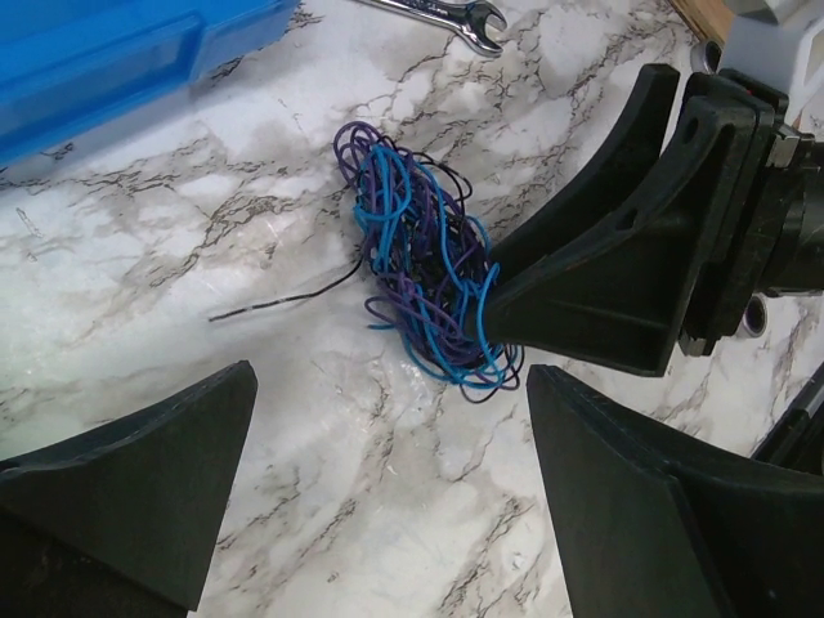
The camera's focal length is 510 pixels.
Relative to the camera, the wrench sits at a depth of 0.270 m.
